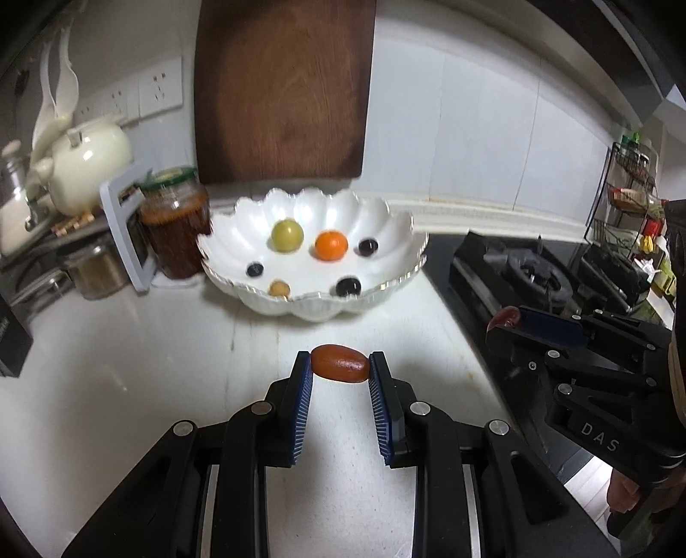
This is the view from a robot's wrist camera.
[request] The white scalloped bowl at (236, 243) stays where it is. Does the dark wrinkled berry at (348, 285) need to be moved left or right to reach it? Format: JSON
[reply] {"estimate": "left"}
[request] Does the width of the green fruit at (287, 233) fall short of 10cm? Format: JSON
[reply] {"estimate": true}
[request] Toward the white scalloped bowl at (236, 243), how far does the green fruit at (287, 233) need to go in each camera direction: left/right, up/down, forward/back? [cm] Positive means right and down and forward. Format: JSON
[reply] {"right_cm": -7.3, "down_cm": 1.2, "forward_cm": -0.4}
